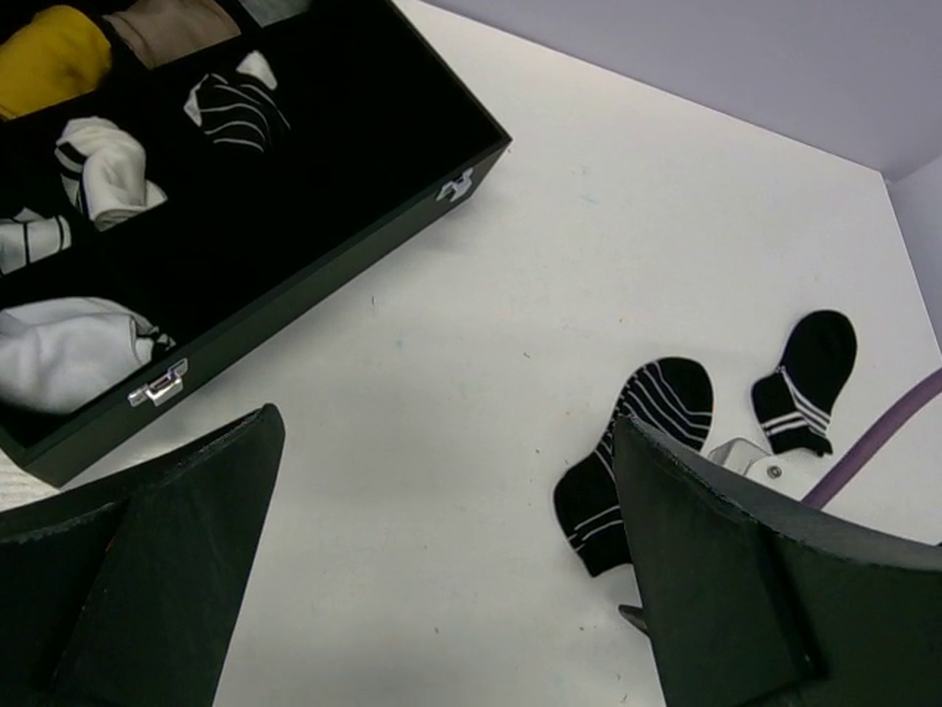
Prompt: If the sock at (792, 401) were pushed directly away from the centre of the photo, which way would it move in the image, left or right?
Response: right

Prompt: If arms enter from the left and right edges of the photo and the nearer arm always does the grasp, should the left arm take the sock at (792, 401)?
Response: no

